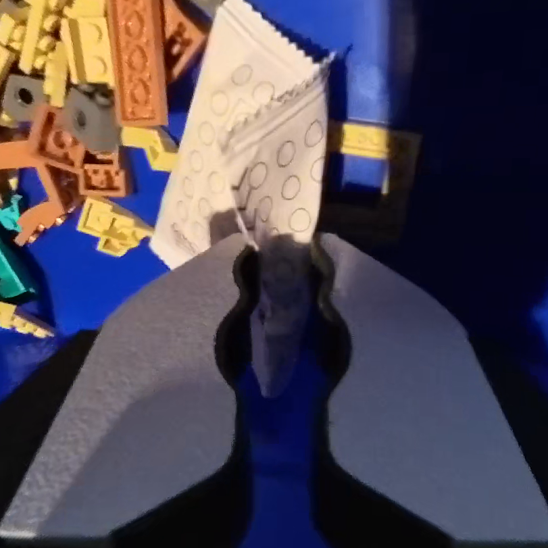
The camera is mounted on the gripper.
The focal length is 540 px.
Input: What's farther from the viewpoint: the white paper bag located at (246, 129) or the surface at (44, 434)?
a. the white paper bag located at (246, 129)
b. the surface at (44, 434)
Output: a. the white paper bag located at (246, 129)
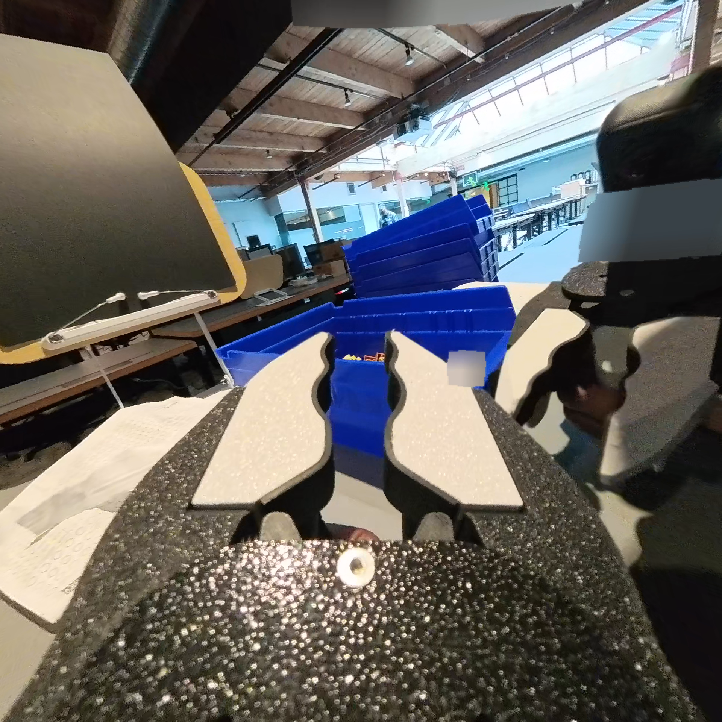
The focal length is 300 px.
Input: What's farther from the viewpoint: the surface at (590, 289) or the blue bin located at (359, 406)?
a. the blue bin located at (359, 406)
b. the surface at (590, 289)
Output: a. the blue bin located at (359, 406)
